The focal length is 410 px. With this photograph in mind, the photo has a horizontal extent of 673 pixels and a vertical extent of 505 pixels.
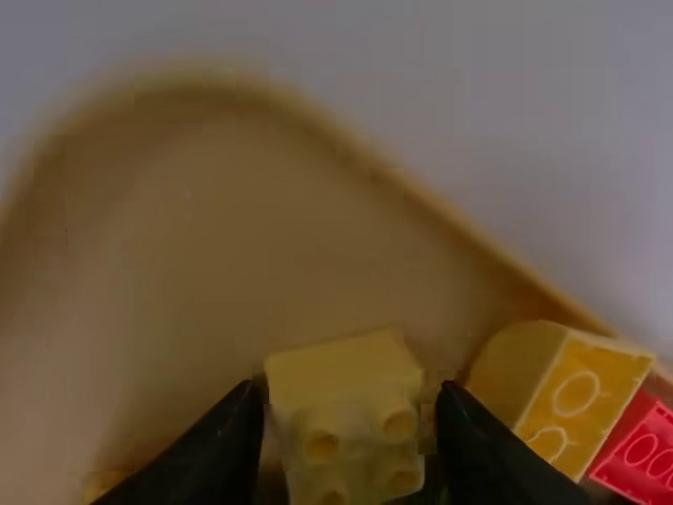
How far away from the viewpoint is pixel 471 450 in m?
0.071

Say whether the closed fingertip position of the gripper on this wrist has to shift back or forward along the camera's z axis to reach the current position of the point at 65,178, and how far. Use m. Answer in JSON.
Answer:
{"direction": "back", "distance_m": 0.019}

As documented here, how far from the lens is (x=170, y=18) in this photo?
72 mm

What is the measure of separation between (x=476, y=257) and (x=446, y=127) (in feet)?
0.112

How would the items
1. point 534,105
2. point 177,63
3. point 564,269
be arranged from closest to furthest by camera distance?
1. point 177,63
2. point 534,105
3. point 564,269

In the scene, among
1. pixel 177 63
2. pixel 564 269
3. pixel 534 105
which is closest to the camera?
pixel 177 63

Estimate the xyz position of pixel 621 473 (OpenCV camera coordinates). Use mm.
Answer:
(94, 74, 138)

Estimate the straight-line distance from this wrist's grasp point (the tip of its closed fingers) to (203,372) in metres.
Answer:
0.035

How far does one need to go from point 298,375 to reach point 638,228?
0.107 m

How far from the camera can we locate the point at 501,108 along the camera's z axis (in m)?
0.094

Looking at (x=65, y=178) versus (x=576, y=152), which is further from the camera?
(x=576, y=152)

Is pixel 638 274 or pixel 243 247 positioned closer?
pixel 243 247

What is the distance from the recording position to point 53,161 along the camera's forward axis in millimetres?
74

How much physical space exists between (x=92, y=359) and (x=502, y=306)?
103 millimetres

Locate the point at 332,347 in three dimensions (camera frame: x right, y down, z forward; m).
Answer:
(-0.003, 0.021, 0.096)

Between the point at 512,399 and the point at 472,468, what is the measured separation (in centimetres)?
3.2

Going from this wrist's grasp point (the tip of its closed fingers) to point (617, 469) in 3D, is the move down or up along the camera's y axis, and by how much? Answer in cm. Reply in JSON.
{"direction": "down", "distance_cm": 3.7}

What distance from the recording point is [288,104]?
82 mm

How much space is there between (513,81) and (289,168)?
5.5cm

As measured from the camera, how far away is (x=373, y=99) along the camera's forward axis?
86mm

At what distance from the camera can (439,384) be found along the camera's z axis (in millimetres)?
118

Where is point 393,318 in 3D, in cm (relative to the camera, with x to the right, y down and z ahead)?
(1.2, 1.6, 10.6)

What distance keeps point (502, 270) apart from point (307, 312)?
5.3 centimetres

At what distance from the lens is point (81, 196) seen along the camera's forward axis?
0.253ft

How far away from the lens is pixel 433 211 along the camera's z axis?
0.320 ft

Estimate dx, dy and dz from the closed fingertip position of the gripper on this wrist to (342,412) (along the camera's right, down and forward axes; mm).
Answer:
(-1, -3, -13)
